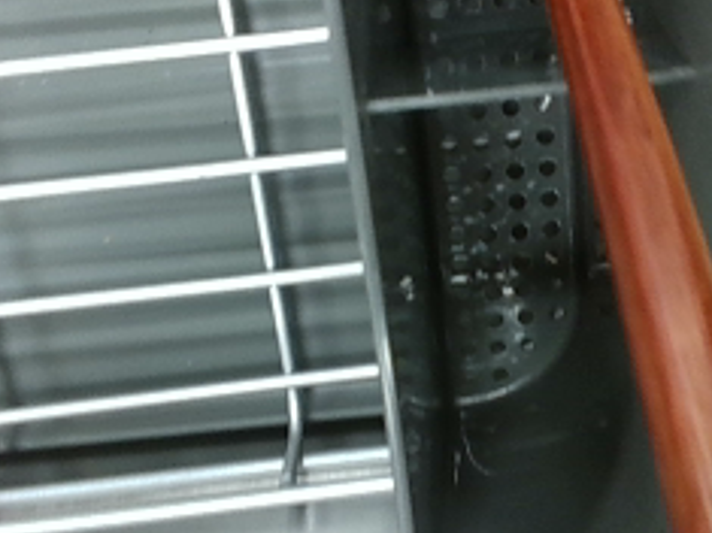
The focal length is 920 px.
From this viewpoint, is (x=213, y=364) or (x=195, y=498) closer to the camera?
(x=195, y=498)

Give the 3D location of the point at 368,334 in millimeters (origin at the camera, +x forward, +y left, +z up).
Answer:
(263, -3, -19)

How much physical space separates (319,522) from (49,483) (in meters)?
0.083

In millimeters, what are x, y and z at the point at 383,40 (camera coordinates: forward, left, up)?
(166, -5, 40)

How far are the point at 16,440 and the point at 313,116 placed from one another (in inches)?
5.06

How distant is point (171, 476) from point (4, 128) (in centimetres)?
10.2

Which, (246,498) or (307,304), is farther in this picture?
(307,304)

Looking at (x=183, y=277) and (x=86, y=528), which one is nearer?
(x=86, y=528)

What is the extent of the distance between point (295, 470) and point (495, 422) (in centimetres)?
5.3

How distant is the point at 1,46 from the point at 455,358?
142 millimetres

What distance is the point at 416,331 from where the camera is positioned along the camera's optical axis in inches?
6.91

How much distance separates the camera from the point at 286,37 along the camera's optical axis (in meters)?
0.224

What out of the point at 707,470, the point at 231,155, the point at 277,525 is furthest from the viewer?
the point at 231,155

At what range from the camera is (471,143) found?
229 millimetres

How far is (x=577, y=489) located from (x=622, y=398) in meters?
0.022

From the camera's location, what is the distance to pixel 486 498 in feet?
0.694

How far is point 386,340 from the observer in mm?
137

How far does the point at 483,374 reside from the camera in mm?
248

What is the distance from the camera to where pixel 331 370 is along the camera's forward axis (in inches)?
9.98

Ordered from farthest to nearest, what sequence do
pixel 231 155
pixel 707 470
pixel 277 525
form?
pixel 231 155 > pixel 277 525 > pixel 707 470

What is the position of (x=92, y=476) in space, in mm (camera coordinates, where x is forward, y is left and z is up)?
(260, 72, -58)

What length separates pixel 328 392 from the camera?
0.266m

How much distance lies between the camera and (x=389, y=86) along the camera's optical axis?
14.8 cm
